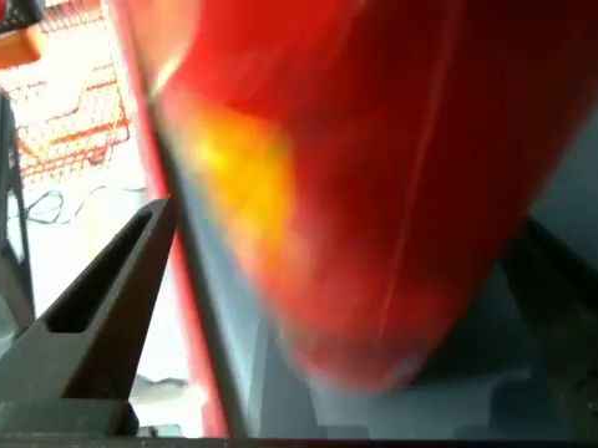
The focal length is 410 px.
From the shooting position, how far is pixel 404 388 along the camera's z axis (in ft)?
0.522

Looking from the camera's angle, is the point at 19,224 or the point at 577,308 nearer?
the point at 577,308

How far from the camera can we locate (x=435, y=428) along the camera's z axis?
15.2 cm

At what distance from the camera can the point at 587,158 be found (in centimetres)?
20.4

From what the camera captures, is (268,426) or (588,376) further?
(268,426)

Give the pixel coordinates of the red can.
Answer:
[384, 174]

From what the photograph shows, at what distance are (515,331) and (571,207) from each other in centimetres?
7.4

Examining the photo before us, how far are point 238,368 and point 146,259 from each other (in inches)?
3.45

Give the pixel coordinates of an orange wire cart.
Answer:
(71, 101)

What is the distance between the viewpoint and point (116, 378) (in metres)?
0.085

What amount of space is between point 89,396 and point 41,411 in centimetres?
1.2

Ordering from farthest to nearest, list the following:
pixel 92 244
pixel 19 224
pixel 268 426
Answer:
pixel 92 244, pixel 19 224, pixel 268 426

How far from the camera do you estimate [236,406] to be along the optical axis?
163 mm

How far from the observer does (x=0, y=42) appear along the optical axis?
1.797 ft

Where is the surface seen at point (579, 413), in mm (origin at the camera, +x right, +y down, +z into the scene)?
(59, 40, 83)

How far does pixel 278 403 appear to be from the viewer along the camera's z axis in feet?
0.531

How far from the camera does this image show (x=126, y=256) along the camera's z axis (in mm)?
100

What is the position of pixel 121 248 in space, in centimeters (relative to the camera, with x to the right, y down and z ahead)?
(-4.3, 0.6, 10.0)

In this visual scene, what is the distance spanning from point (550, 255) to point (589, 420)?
35 millimetres
